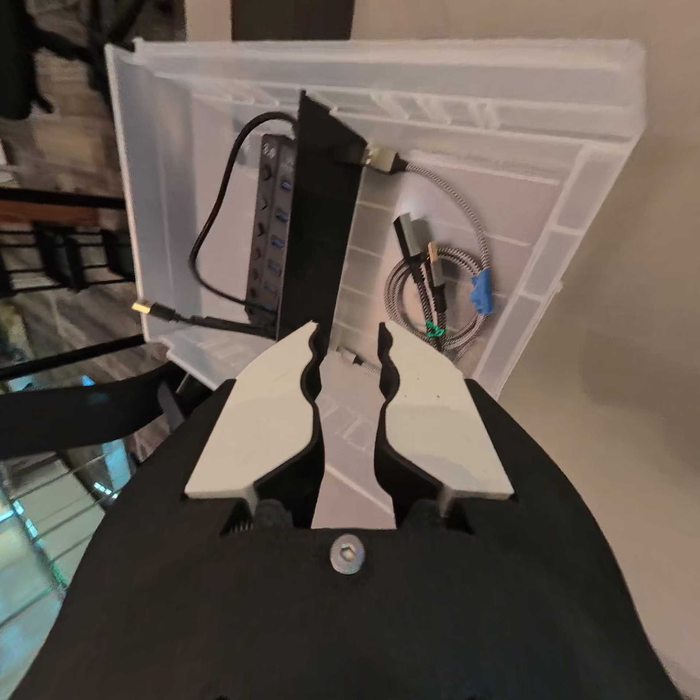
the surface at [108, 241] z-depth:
174.4 cm.
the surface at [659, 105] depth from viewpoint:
14.1 cm.
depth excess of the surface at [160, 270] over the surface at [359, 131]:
7.2 cm.
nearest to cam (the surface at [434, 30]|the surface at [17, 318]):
The surface at [434, 30].
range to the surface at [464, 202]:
19.7 cm.
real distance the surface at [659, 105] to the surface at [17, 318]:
587.4 cm.
